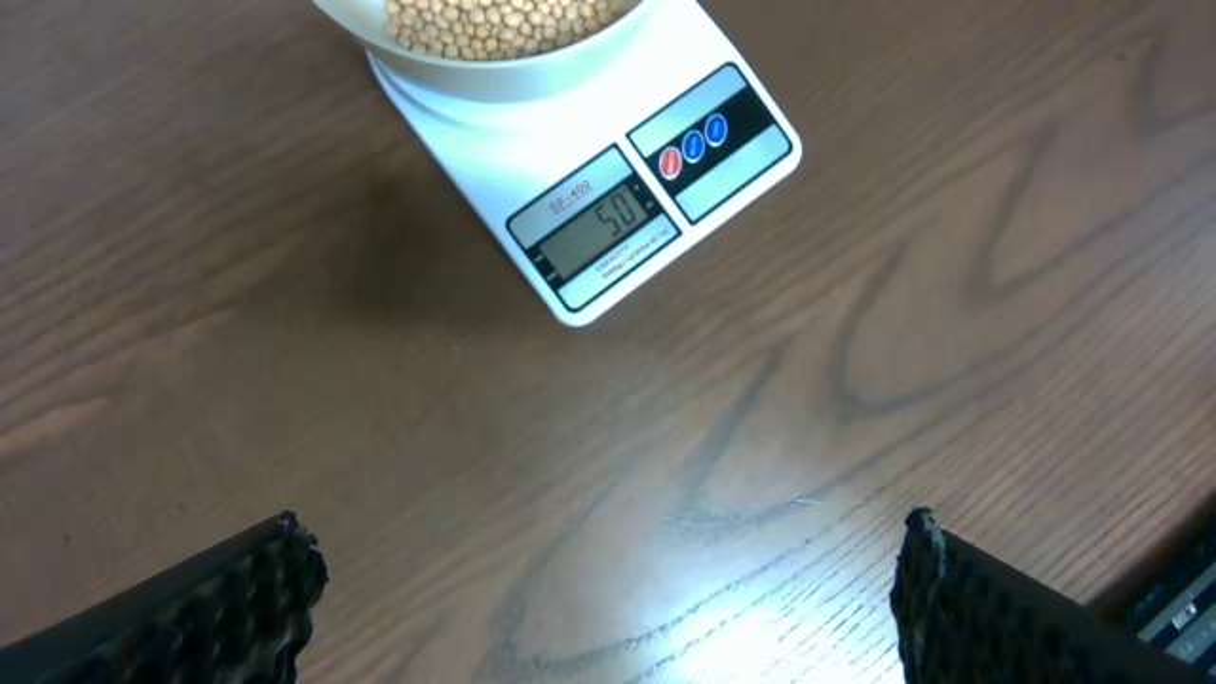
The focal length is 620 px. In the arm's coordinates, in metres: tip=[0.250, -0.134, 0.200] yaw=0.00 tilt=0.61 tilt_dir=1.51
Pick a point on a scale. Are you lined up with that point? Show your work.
Scale: pixel (601, 171)
Where the gripper would land if it went straight down: (592, 476)
Offset right in the image ≈ 0.002 m
Offset up in the image ≈ 0.146 m
Image right, in the arm's axes = (cos(yaw), sin(yaw)) = (cos(0.00), sin(0.00)) = (1.000, 0.000)
Image up, in the arm's axes = (-sin(yaw), cos(yaw)) = (0.000, 1.000)
Move = offset right × image right + offset up × image up = 0.002 × (1.000, 0.000) + 0.146 × (0.000, 1.000) = (0.002, 0.146) m
New position = tip + move = (0.250, -0.134) + (0.002, 0.146) = (0.252, 0.012) m
Length of the move = √(0.002² + 0.146²) = 0.146 m
Lined up (within 0.02 m)? 0.146 ≥ 0.02, so no
